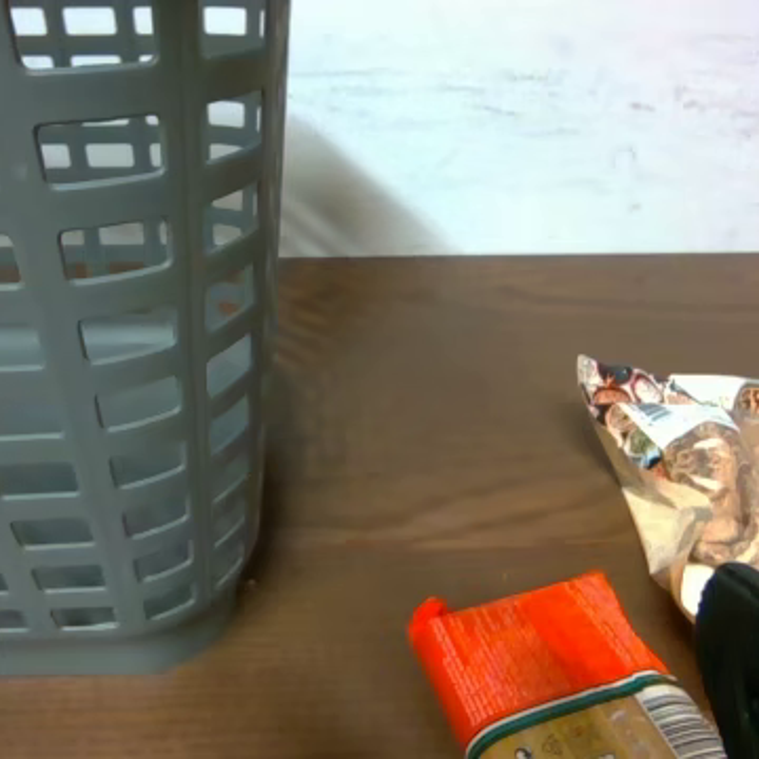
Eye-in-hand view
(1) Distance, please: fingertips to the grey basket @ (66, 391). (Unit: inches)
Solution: 4.2 in
